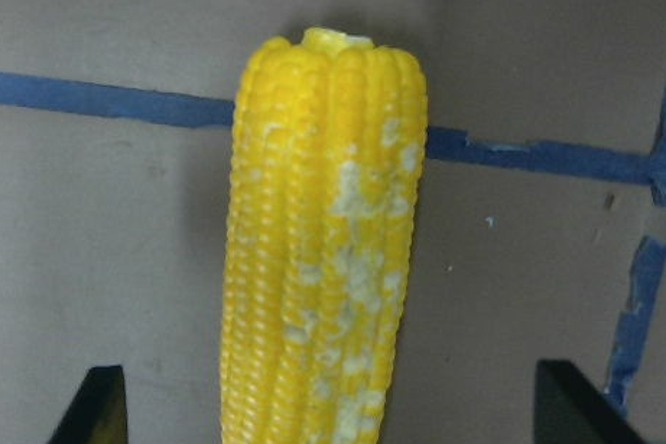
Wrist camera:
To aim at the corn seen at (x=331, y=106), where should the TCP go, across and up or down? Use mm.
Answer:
right by 2 millimetres, up by 65 millimetres
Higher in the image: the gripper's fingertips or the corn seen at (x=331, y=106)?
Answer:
the corn seen at (x=331, y=106)
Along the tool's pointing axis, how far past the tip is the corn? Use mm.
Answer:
around 8 millimetres
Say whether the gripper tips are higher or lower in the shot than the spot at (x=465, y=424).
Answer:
higher
